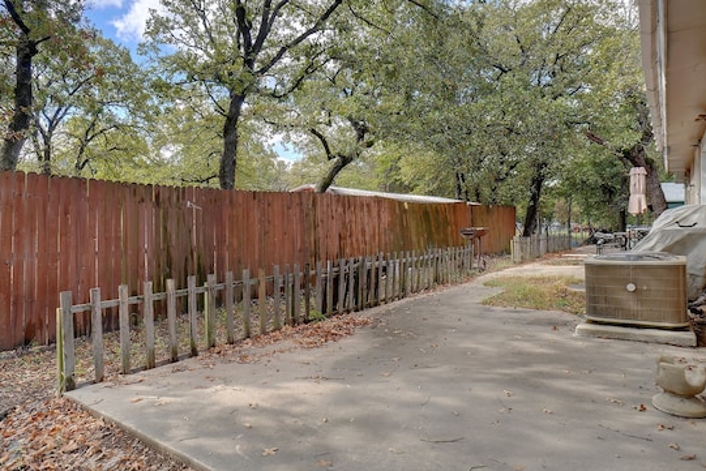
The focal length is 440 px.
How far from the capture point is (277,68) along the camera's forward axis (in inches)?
457

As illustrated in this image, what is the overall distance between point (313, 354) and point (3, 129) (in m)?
7.98

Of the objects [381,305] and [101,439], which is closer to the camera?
[101,439]

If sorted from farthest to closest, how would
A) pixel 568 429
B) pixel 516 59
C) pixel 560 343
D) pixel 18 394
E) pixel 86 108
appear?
pixel 516 59 → pixel 86 108 → pixel 560 343 → pixel 18 394 → pixel 568 429

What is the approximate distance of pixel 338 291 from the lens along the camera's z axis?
6.69m

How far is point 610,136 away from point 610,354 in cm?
1441

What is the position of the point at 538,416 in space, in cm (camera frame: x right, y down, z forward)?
(121, 118, 284)

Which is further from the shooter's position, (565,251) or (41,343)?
(565,251)

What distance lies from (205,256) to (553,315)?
200 inches

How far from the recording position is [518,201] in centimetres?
2306

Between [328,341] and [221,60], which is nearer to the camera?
[328,341]

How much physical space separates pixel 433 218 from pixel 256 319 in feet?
23.4

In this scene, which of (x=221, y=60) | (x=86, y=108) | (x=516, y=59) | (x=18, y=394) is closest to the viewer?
(x=18, y=394)

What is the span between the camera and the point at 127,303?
4107mm

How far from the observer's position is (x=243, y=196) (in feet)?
23.3

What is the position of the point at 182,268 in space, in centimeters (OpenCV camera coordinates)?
(-242, 46, 636)

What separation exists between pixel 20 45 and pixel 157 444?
8034 millimetres

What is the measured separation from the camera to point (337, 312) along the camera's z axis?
261 inches

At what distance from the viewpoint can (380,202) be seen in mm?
9733

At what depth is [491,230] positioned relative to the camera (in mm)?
17983

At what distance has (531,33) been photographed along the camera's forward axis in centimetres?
1861

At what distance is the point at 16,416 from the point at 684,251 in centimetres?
738

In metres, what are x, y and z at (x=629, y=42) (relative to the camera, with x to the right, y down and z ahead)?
(9.57, -6.67, 14.81)
